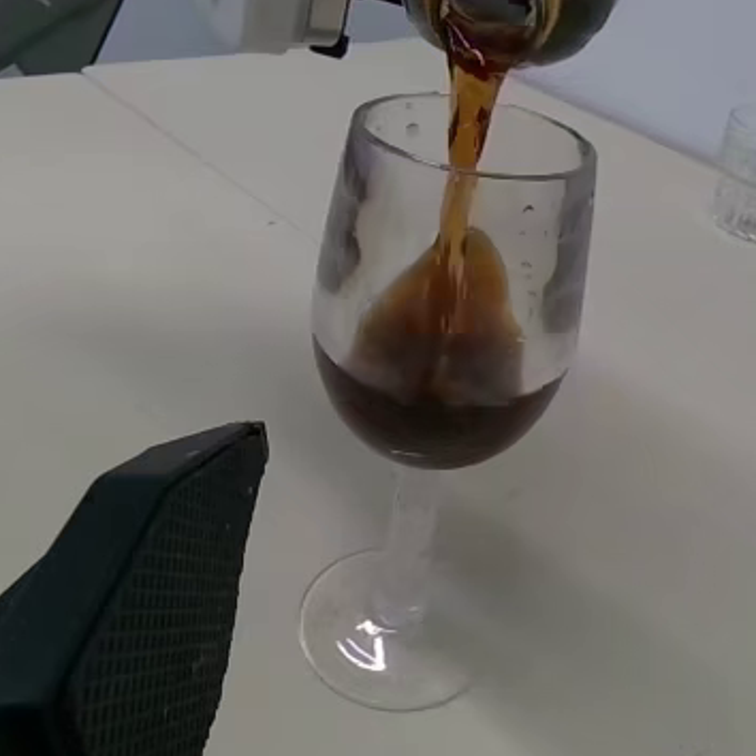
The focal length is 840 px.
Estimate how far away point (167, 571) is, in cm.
7.2
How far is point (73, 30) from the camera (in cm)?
89.8
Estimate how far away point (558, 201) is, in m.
0.189
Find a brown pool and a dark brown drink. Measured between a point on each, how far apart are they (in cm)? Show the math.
Brown pool: at (430, 417), depth ≈ 21.1 cm
Dark brown drink: at (468, 114), depth ≈ 21.2 cm
Offset in the image plane ≈ 7.7 cm
Depth offset = 21.2 − 21.1 = 0.1 cm
Straight-line distance = √(offset in the image plane² + depth offset²) = √(7.7² + 0.1²) = 7.7 cm
